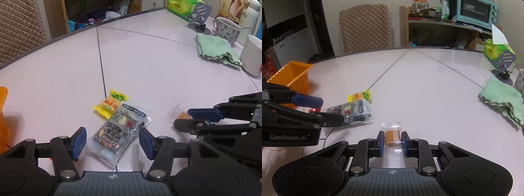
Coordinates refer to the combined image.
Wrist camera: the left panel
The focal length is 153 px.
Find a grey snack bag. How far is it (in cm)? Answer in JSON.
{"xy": [117, 133], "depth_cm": 17.2}
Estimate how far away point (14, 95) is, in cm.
24.5
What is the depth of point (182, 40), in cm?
36.7
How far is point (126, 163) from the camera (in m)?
0.171
